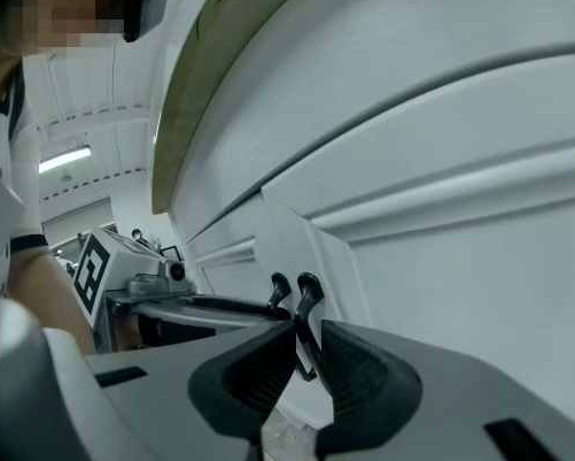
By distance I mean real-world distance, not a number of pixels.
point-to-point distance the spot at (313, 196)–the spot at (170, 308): 12.8 centimetres.
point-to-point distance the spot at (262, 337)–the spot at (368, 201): 8.3 centimetres.
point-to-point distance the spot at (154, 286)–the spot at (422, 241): 19.7 centimetres.
